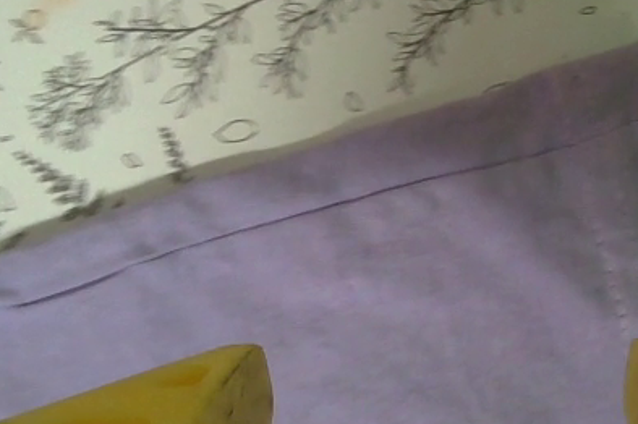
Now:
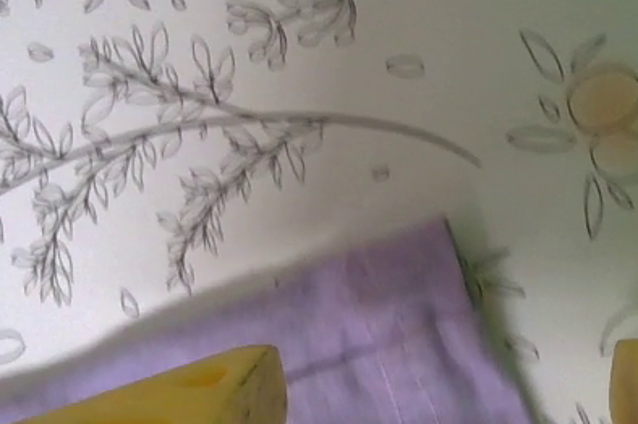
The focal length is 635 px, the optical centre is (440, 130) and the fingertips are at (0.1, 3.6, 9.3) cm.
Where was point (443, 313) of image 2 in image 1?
[637, 118]
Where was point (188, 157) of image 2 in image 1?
out of view
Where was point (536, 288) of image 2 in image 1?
out of view
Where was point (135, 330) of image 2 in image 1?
[356, 123]
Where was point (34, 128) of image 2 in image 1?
out of view
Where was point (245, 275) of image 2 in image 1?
[461, 83]
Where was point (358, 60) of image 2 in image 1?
out of view
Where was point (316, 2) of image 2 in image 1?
out of view
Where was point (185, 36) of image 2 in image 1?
out of view
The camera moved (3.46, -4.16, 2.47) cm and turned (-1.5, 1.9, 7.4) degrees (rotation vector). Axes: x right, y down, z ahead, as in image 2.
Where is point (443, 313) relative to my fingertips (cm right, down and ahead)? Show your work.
Match in image 1: (637, 118)
Lens distortion: small
Corrected for the turn = (637, 118) rotated by (1.5, -1.9, -7.4) degrees = (610, 78)
Parallax in y = 78 - 313 = -235 px
Pixels from centre = 78 - 130 = -52 px
Depth = (focal length * move down - pixels from centre * move ahead) / parallax = (635 * (-4.16) - (-52) * 2.47) / (-235) = (-2641.6 - (-128.44)) / (-235) = -2513.16 / (-235) = 10.7 cm
Right of the camera = (x - centre x) * depth / focal length = (443 - 440) * 10.7 / 635 = 0.1 cm
Down from the camera = (y - centre y) * depth / focal length = (313 - 130) * 10.7 / 635 = 3.1 cm
From the fingertips = (right, down, depth) - fingertips = (0.1, 3.1, 10.7) - (0.1, 3.6, 9.3) = (0.0, -0.5, 1.4) cm
Is that point where the fingertips would close? maybe
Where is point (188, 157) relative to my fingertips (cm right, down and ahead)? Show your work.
Match in image 1: out of view, so can't triangulate
Depth ~ 12.1 cm
Right of the camera = (x - centre x) * depth / focal length = (188 - 440) * 12.1 / 635 = -4.8 cm
Down from the camera = (y - centre y) * depth / focal length = (157 - 130) * 12.1 / 635 = 0.5 cm
From the fingertips = (right, down, depth) - fingertips = (-4.8, 0.5, 12.1) - (0.1, 3.6, 9.3) = (-4.9, -3.1, 2.8) cm
Is that point where the fingertips would close? no
